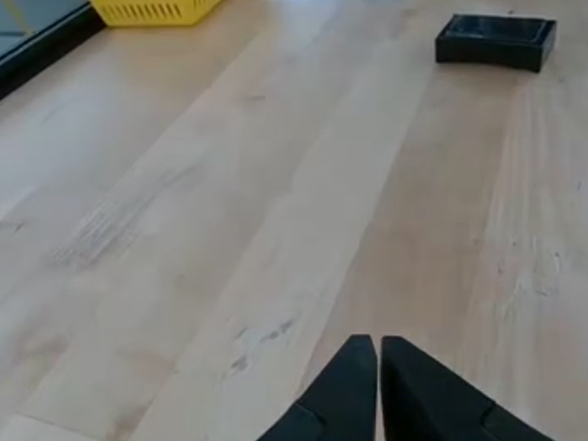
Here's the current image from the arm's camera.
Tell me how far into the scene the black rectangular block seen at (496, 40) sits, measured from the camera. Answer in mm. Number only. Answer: 301
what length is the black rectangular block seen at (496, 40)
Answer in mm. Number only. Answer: 63
